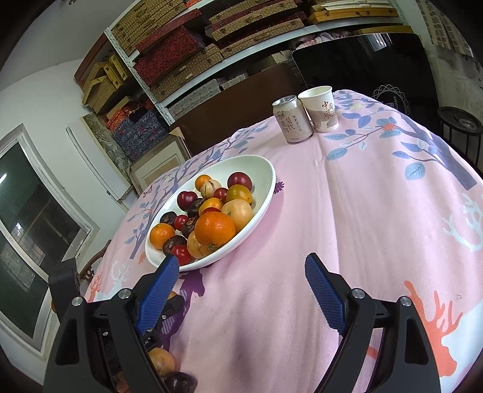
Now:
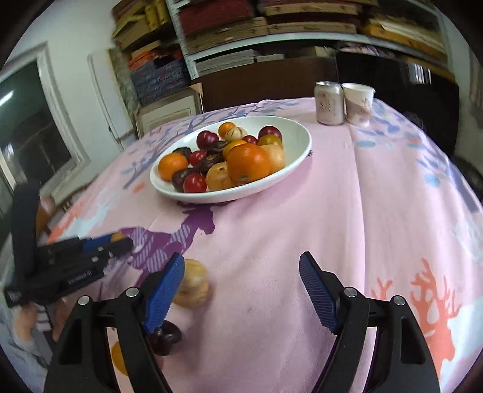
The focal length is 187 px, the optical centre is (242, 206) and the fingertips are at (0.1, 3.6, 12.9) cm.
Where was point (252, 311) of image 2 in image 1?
[240, 358]
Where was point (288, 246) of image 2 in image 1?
[264, 299]
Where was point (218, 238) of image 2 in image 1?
[208, 298]
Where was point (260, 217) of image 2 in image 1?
[237, 274]
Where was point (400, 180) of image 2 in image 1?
[376, 189]
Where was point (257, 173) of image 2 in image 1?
[222, 239]
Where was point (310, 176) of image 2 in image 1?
[282, 215]
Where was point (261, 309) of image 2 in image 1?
[248, 355]
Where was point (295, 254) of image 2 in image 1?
[271, 305]
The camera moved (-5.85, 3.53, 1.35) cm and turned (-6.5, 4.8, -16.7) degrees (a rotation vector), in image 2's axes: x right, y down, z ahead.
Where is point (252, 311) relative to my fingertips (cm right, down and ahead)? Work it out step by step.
Match in image 1: (240, 358)
Lens distortion: too large to triangulate
Depth ≈ 12.9 cm
Right of the camera ≈ 0.7 cm
Down from the camera ≈ 8.2 cm
Offset = (right, down, depth) − fingertips = (0.7, 8.2, 12.9) − (0.1, 3.6, 12.9) = (0.6, 4.6, 0.0) cm
Between the fingers? no
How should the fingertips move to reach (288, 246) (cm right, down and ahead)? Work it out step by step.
Match in image 1: (264, 299)
Lens distortion: small
Corrected for the turn = (264, 299) rotated by (6.5, -4.8, 16.7) degrees = (224, 274)
Parallax in x = 224 − 288 = -64 px
Pixels from centre = 224 − 242 = -18 px
Depth = (focal length × move right − pixels from centre × move ahead) / parallax = (187 × (-5.85) − (-18) × 1.35) / (-64) = (-1093.95 − (-24.3)) / (-64) = -1069.65 / (-64) = 16.7 cm
Right of the camera ≈ 4.2 cm
Down from the camera ≈ 3.8 cm
Offset = (right, down, depth) − fingertips = (4.2, 3.8, 16.7) − (0.1, 3.6, 12.9) = (4.1, 0.2, 3.8) cm
Between the fingers? no
